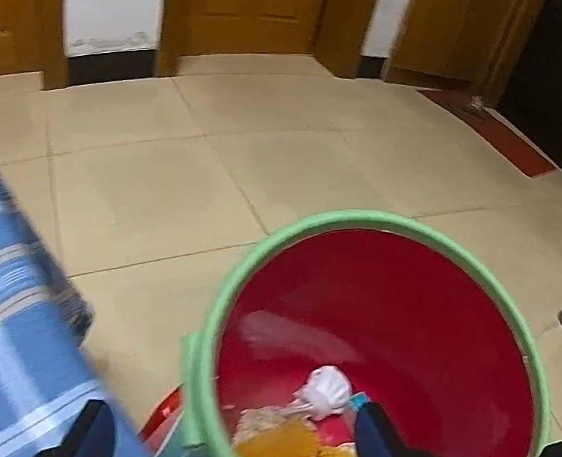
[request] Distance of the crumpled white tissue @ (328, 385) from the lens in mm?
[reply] Around 450 mm.
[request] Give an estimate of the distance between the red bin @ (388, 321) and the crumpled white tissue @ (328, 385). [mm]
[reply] It comes to 110 mm.
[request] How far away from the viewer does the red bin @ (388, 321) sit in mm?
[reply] About 394 mm from the camera.
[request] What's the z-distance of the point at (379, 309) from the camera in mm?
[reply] Maybe 388 mm.
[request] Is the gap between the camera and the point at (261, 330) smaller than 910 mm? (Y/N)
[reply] Y
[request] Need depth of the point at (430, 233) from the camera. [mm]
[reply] It's about 326 mm away.
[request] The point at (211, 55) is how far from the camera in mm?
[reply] Its depth is about 1956 mm.
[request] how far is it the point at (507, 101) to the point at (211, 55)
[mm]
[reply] It's about 1790 mm.
